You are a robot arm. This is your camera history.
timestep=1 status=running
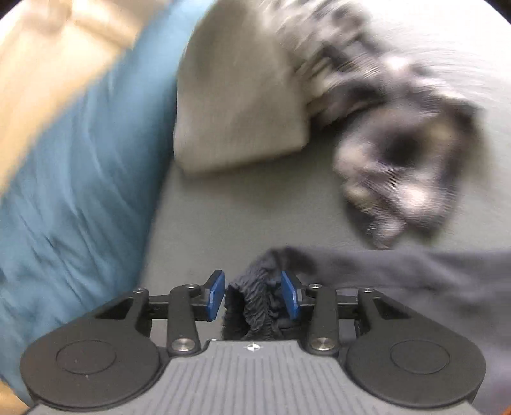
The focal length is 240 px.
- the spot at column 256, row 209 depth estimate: 24 cm.
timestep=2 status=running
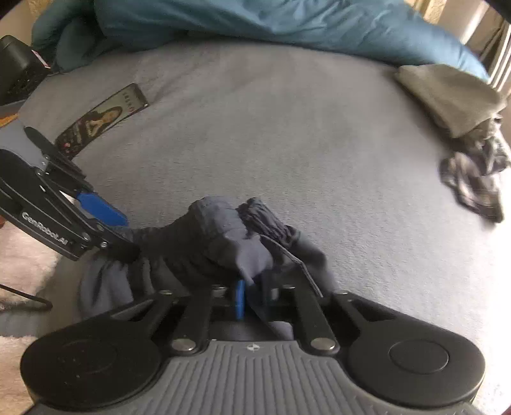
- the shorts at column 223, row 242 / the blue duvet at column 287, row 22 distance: 40 cm.
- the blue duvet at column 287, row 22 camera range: 30 cm.
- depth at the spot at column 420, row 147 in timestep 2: 25 cm.
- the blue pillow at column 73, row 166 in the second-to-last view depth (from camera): 30 cm.
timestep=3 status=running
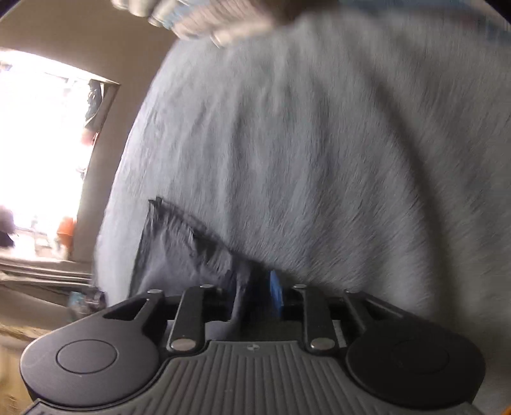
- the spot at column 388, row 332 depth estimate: 6 cm.
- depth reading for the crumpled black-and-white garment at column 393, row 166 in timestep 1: 15 cm.
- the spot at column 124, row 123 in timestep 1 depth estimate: 30 cm.
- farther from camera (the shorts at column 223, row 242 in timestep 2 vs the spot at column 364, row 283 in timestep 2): The spot at column 364, row 283 in timestep 2.
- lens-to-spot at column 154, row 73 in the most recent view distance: 122 cm.
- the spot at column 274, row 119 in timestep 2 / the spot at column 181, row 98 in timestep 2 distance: 12 cm.
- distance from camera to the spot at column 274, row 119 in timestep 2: 24 cm.
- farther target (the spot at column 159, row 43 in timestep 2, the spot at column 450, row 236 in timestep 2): The spot at column 159, row 43 in timestep 2.
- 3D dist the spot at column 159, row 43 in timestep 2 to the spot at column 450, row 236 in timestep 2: 55 cm.
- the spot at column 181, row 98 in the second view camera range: 26 cm.
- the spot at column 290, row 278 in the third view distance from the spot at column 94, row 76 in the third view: 179 cm.
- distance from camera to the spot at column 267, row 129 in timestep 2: 24 cm.
